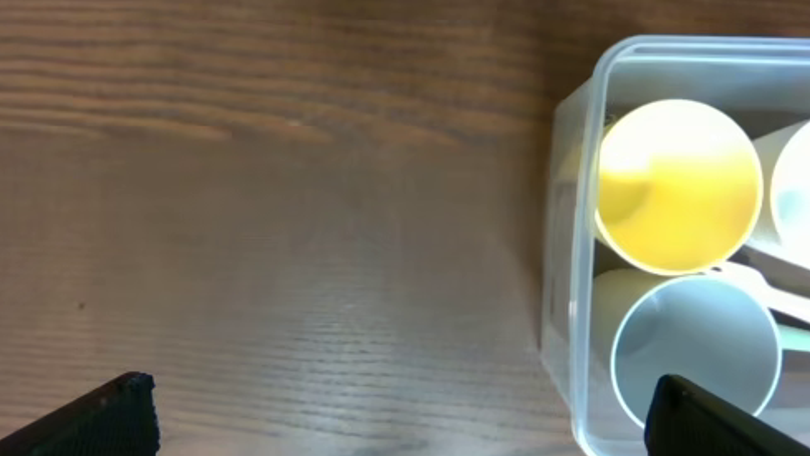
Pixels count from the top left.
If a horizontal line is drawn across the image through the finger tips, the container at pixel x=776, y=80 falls above it.
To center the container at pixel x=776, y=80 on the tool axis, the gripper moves 177mm right and 19mm up.
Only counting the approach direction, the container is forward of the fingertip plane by 178mm.
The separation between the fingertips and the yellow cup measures 215mm.
